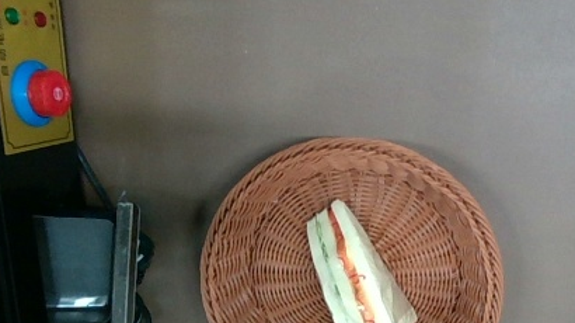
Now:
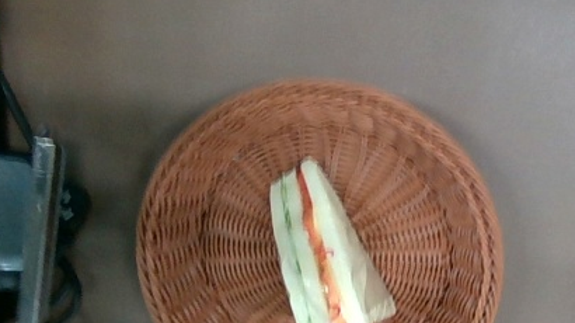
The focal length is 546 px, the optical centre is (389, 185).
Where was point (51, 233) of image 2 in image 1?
[132, 275]
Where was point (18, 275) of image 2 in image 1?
[106, 311]
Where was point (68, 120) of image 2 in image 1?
[133, 178]
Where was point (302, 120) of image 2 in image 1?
[329, 166]
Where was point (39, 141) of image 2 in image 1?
[121, 201]
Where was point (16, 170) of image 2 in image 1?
[99, 226]
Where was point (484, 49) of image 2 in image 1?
[475, 98]
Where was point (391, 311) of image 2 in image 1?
[414, 319]
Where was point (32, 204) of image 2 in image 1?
[117, 253]
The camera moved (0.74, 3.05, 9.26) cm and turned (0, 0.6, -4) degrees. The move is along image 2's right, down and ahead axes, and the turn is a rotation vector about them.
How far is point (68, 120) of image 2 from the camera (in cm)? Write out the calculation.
Match in image 1: (133, 178)
Lens distortion: small
Corrected for the turn = (133, 178) rotated by (0, -0.6, 4) degrees = (127, 160)
Disparity in x = 127 - 68 = 59 px
Pixels from centre = 127 - 389 = -262 px
Depth = (focal length · move right - pixels from centre · move ahead) / disparity = (546 · 0.74 - (-262) · 9.26) / 59 = (404.04 - (-2426.12)) / 59 = 2830.16 / 59 = 48.0 cm
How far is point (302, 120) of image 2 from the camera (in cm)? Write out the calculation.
Match in image 1: (329, 166)
Lens distortion: small
Corrected for the turn = (329, 166) rotated by (0, -0.6, 4) degrees = (325, 162)
Disparity in y = 162 - 120 = 42 px
Pixels from centre = 162 - 185 = -23 px
Depth = (focal length · move down - pixels from centre · move ahead) / disparity = (546 · 3.05 - (-23) · 9.26) / 42 = (1665.3 - (-212.98)) / 42 = 1878.28 / 42 = 44.7 cm
